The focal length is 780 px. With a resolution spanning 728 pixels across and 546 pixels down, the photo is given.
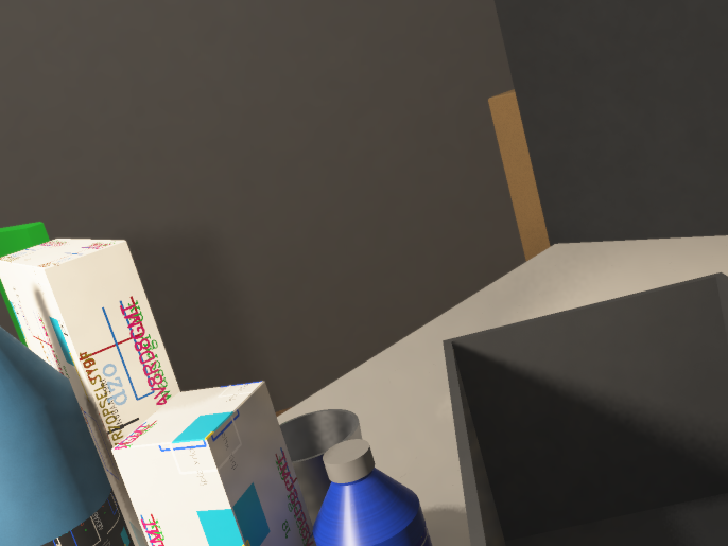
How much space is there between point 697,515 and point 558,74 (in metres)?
0.87

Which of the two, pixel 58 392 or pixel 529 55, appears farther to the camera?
pixel 529 55

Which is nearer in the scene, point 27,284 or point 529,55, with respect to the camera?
point 27,284

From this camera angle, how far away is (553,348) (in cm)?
55.4

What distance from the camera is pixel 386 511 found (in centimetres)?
46.8

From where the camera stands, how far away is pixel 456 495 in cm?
68.6

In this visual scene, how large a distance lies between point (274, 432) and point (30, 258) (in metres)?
0.23

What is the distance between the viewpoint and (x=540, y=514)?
0.59 m

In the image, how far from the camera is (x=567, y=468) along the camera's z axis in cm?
57.7

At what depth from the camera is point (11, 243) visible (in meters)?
1.59

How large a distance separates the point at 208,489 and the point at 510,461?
9.50 inches

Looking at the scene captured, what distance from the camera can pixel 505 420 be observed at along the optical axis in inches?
22.42

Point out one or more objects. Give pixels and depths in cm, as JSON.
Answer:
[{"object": "bottle", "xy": [373, 522], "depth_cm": 46.3}]

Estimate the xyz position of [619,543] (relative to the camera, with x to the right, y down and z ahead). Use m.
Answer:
(0.183, 0.193, 0.555)

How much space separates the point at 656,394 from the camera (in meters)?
0.56

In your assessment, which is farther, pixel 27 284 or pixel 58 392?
pixel 27 284

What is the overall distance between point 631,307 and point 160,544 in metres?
0.35

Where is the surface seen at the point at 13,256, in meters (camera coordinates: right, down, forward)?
(-0.275, -0.013, 0.615)
